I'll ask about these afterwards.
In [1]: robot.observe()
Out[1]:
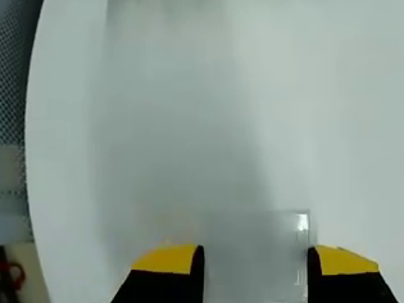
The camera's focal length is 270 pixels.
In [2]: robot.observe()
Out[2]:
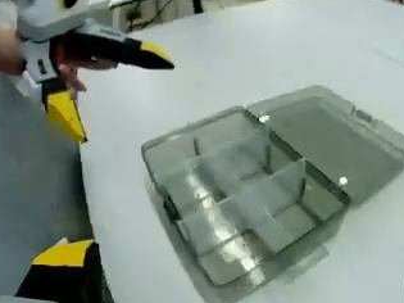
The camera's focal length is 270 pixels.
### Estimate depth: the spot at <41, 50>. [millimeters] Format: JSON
{"value_mm": 208}

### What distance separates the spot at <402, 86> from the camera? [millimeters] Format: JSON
{"value_mm": 338}

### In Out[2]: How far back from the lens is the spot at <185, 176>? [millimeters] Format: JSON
{"value_mm": 236}

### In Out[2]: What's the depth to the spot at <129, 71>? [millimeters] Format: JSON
{"value_mm": 529}

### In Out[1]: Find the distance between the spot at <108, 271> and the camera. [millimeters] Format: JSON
{"value_mm": 134}

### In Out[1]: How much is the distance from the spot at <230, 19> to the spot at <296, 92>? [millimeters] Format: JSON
{"value_mm": 57}

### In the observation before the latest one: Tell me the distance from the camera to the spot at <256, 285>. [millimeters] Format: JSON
{"value_mm": 120}

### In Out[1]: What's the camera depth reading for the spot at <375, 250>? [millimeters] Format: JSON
{"value_mm": 110}

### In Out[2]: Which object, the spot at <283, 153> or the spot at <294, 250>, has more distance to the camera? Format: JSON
{"value": "spot at <283, 153>"}

